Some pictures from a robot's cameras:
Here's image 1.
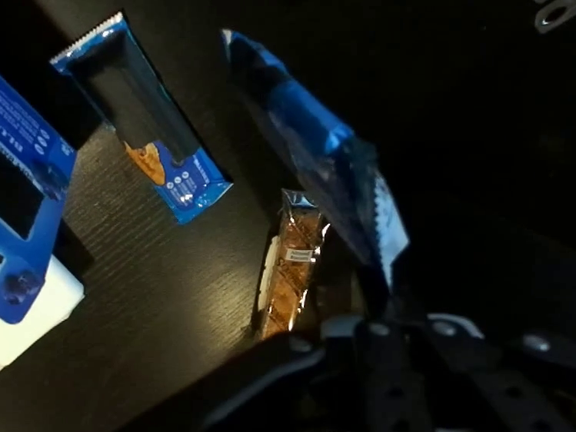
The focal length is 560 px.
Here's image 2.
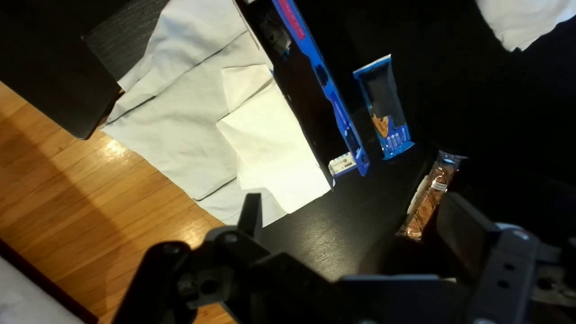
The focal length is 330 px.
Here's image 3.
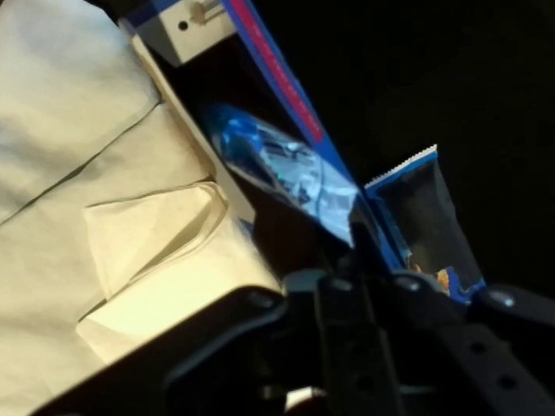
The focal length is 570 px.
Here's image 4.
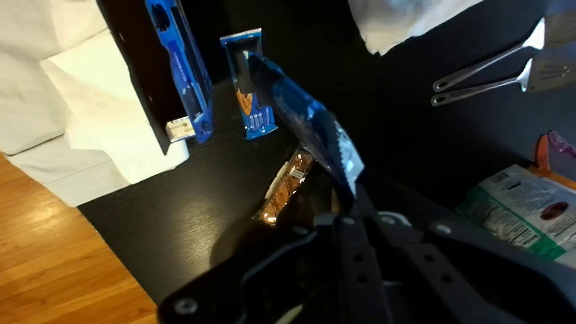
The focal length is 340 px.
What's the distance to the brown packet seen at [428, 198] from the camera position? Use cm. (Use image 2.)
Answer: 50.2cm
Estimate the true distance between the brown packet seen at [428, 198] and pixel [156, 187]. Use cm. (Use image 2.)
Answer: 113.3cm
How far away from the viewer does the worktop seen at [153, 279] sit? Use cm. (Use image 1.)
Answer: 43.5cm
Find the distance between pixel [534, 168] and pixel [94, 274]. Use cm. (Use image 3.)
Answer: 28.6cm
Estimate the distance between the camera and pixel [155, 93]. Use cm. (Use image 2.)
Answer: 40.7cm
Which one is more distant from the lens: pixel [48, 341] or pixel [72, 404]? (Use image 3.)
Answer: pixel [48, 341]
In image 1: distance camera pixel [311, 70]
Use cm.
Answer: 38.9cm
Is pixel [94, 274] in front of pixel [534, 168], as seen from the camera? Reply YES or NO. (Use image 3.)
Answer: YES
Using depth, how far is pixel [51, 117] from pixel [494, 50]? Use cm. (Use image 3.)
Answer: 26.6cm
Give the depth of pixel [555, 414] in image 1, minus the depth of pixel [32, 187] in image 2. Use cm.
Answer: -126.2cm
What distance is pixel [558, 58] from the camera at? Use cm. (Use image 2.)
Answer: 43.8cm
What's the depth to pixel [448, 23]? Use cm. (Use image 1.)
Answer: 39.9cm
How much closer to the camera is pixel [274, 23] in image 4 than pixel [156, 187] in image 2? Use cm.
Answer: 92.6cm
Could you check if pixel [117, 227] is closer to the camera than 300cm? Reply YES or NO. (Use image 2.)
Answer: YES
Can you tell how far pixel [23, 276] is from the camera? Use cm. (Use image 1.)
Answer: 24.0cm
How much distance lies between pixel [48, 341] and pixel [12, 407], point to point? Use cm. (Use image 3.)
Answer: 4.7cm
